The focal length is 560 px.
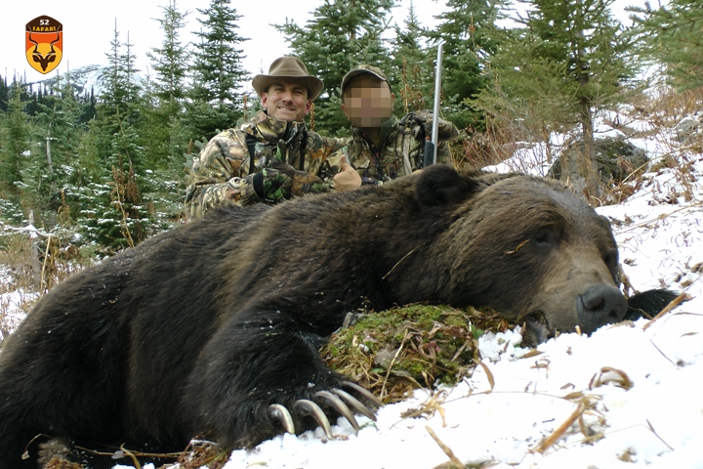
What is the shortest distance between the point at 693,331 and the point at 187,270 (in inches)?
104

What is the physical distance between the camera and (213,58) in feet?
53.4

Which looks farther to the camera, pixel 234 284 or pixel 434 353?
pixel 234 284

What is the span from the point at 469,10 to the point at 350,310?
12.5 meters

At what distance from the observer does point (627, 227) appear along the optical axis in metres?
4.97

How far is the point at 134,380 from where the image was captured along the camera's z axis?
3.31m

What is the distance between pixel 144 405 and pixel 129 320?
1.69ft

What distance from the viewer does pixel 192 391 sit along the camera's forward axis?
8.14 feet

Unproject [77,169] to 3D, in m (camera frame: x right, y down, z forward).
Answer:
(-9.97, -2.36, 20.23)

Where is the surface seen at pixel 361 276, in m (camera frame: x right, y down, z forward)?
(0.05, 0.21, 2.75)

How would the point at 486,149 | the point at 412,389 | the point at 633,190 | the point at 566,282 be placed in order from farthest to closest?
the point at 486,149 > the point at 633,190 > the point at 566,282 > the point at 412,389

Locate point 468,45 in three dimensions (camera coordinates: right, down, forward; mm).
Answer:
(2751, -4454, 13109)

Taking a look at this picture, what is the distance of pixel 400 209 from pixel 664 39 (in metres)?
3.58

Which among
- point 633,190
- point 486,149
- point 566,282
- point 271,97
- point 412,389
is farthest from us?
point 486,149

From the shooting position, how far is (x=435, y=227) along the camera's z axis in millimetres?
2912

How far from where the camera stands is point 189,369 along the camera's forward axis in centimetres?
305

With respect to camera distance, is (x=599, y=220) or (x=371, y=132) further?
(x=371, y=132)

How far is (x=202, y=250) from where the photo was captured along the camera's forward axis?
342 centimetres

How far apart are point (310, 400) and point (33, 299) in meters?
7.89

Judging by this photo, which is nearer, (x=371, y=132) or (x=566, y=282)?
(x=566, y=282)

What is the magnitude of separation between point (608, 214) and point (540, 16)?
11.1ft

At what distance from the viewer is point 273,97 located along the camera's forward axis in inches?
217

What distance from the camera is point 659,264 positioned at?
3793mm
